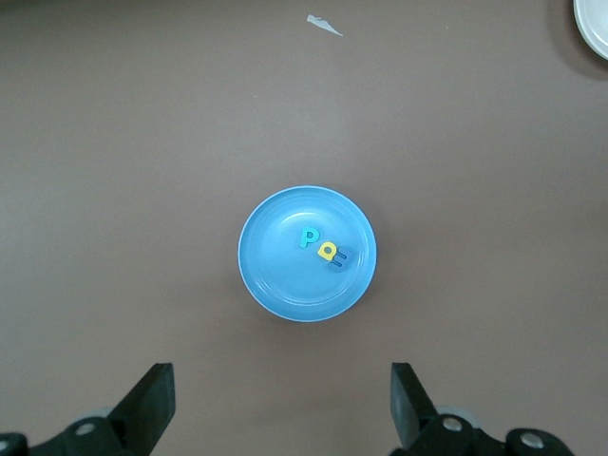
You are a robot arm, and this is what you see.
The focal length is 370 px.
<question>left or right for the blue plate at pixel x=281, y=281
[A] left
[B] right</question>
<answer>A</answer>
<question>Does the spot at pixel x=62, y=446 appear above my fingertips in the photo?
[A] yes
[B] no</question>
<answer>B</answer>
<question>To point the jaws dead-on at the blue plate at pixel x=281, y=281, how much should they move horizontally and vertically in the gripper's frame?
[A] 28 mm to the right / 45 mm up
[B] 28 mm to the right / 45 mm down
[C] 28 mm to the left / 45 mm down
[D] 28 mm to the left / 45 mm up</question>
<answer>C</answer>
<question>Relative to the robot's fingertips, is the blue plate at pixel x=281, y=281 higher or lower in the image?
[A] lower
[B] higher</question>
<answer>B</answer>
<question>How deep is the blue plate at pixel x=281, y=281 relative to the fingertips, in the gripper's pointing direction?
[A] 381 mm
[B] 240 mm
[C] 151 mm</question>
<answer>A</answer>
